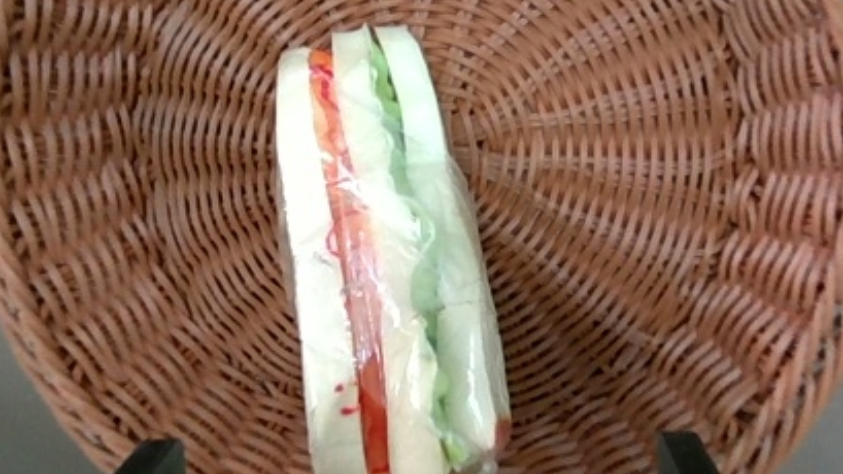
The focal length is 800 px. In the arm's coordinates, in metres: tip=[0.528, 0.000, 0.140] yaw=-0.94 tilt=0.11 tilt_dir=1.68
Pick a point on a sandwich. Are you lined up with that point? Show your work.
Sandwich: pixel (382, 285)
Going straight down, the gripper lands at: (439, 350)
Gap right in the image ≈ -0.016 m
Gap up in the image ≈ 0.013 m
Image right, in the arm's axes = (cos(yaw), sin(yaw)) = (cos(-0.94), sin(-0.94)) = (0.590, -0.808)
Image up, in the arm's axes = (-sin(yaw), cos(yaw)) = (0.808, 0.590)
Move = gap right * image right + gap up * image up = -0.016 * (0.590, -0.808) + 0.013 * (0.808, 0.590) = (0.001, 0.021) m
Goal = tip + move = (0.528, 0.000) + (0.001, 0.021) = (0.529, 0.021) m
Length of the move = sqrt(0.001^2 + 0.021^2) = 0.021 m
Lined up (within 0.02 m)? 0.021 >= 0.02, so no
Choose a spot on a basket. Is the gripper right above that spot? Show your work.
Basket: pixel (677, 60)
Going straight down, the gripper lands at: (439, 350)
Gap right in the image ≈ 0.071 m
Gap up in the image ≈ 0.071 m
Image right, in the arm's axes = (cos(yaw), sin(yaw)) = (cos(-0.94), sin(-0.94)) = (0.590, -0.808)
Image up, in the arm's axes = (-sin(yaw), cos(yaw)) = (0.808, 0.590)
Move = gap right * image right + gap up * image up = 0.071 * (0.590, -0.808) + 0.071 * (0.808, 0.590) = (0.099, -0.015) m
Goal = tip + move = (0.528, 0.000) + (0.099, -0.015) = (0.627, -0.015) m
Length of the move = sqrt(0.099^2 + (-0.015)^2) = 0.100 m
Lined up (within 0.02 m)? 0.100 >= 0.02, so no
